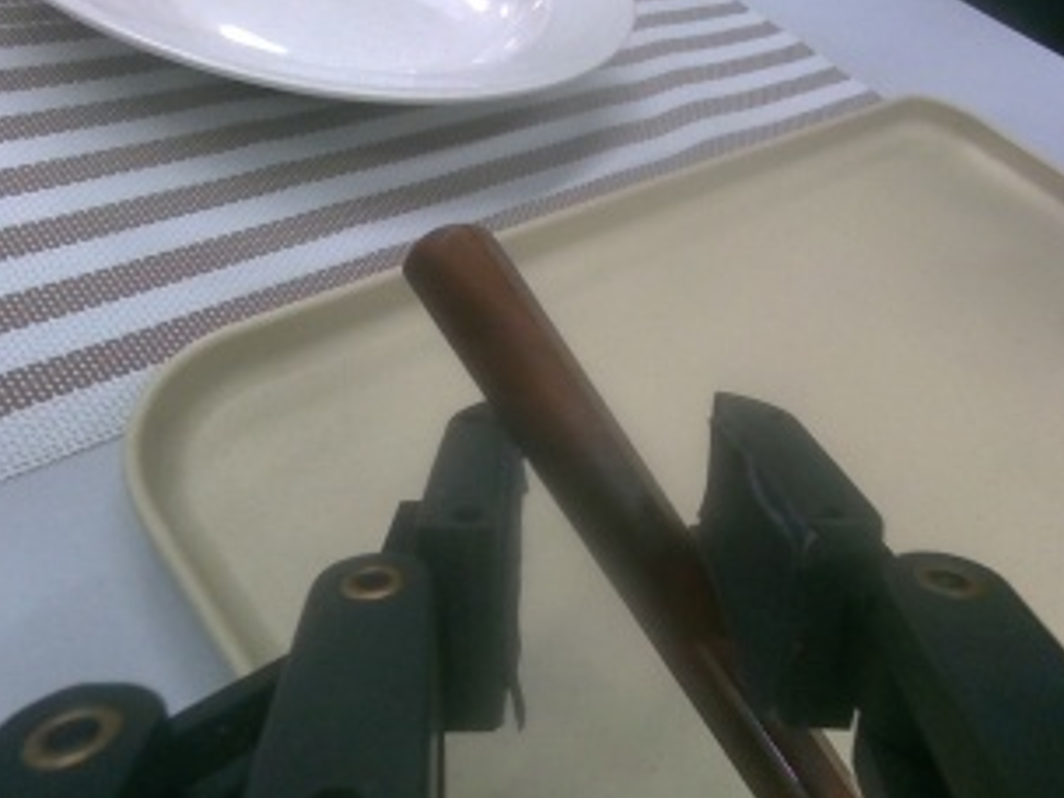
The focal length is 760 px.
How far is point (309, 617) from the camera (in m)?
0.065
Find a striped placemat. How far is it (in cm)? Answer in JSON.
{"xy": [75, 201], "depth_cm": 19.6}
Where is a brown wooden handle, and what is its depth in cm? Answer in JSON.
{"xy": [467, 281], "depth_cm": 8.7}
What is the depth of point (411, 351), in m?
0.188
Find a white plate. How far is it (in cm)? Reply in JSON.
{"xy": [369, 47], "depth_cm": 27.1}
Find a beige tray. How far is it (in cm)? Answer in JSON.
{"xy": [873, 278], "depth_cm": 26.2}
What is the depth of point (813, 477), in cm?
8.3
